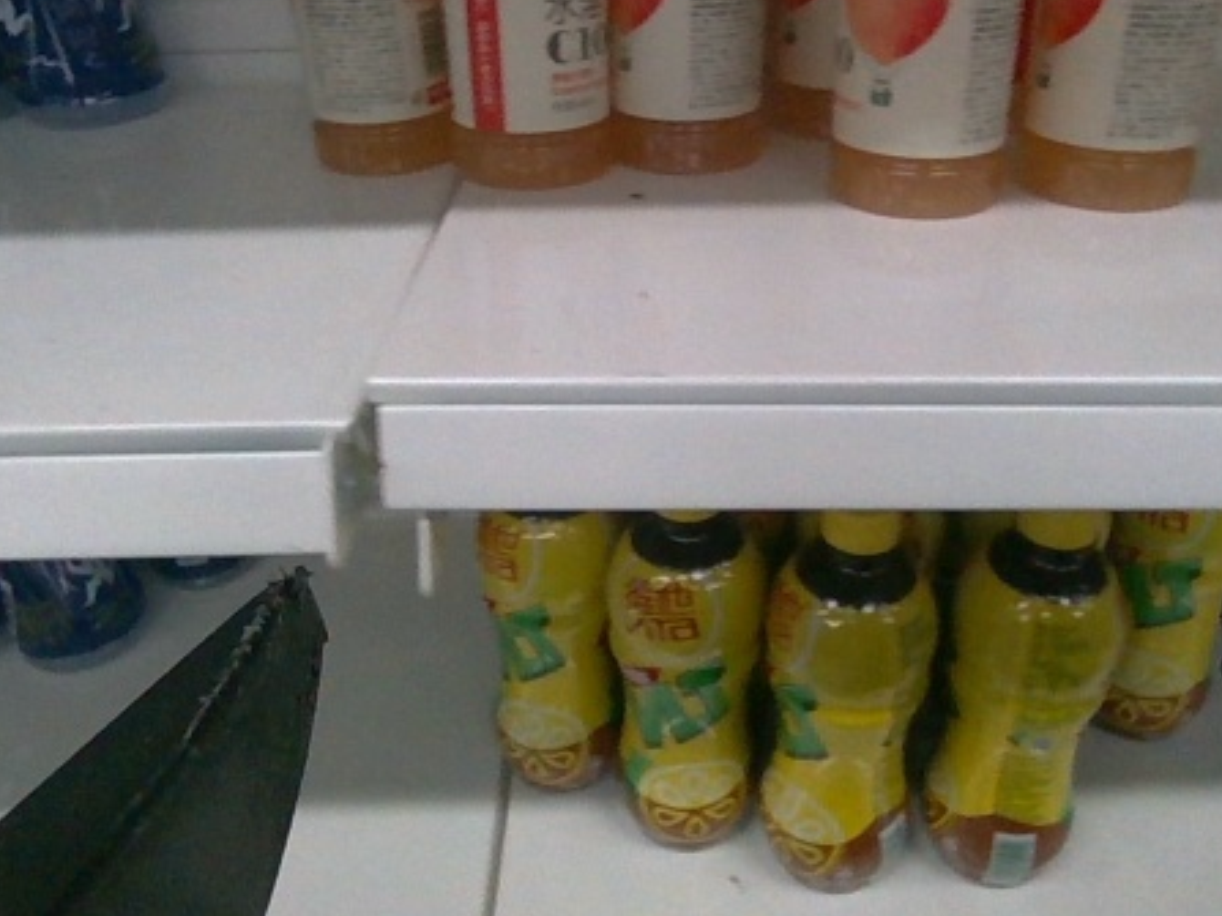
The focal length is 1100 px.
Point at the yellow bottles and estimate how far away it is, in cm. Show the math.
Pixel: (835, 679)
Edge pixels: (772, 698), (919, 703)
Size in pixels = √((919 − 772)² + (703 − 698)²) = 147 px
True size ≈ 5.8 cm
Depth = focal length × true size ÷ size in pixels = 1100 × 5.8 ÷ 147 = 43.4 cm
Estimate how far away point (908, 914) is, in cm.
48.4
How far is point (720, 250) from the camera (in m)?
0.372
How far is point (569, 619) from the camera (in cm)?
47.9
